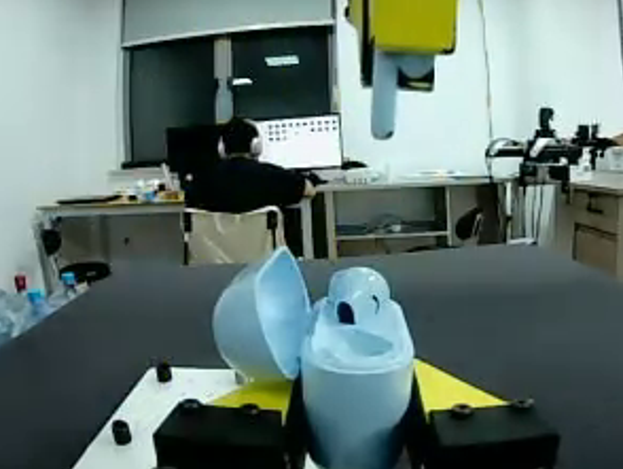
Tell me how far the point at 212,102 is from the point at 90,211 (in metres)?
1.21

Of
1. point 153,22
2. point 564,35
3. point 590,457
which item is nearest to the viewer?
point 590,457

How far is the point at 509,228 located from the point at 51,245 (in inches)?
101.88

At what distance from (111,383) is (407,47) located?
0.32 m

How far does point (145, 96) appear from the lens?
3057 millimetres

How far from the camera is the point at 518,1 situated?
102.56 inches

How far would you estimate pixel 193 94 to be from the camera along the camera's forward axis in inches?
119.50

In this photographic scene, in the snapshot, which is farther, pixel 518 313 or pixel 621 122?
pixel 621 122

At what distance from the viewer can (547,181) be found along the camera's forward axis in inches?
79.49

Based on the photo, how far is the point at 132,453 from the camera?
0.22 m

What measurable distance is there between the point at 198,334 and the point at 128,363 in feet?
0.28

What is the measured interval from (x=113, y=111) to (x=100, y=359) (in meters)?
3.10

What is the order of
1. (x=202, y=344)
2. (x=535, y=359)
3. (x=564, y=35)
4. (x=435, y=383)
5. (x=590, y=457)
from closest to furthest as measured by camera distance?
(x=435, y=383), (x=590, y=457), (x=535, y=359), (x=202, y=344), (x=564, y=35)

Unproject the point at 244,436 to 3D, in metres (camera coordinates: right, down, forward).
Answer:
(-0.013, 0.038, 0.077)

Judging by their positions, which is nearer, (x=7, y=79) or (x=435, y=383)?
(x=435, y=383)

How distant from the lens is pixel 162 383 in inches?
11.91

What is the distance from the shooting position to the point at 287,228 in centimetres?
193.8

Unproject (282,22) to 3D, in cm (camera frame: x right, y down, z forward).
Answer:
(-22.0, -144.8, 282.6)

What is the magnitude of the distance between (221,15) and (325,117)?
45.16 inches

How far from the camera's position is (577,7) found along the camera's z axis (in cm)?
238.9

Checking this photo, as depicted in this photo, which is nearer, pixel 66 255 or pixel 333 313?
pixel 333 313

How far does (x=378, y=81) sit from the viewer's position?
0.342ft

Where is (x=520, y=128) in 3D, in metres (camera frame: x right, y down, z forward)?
(1.415, -0.709, 2.739)
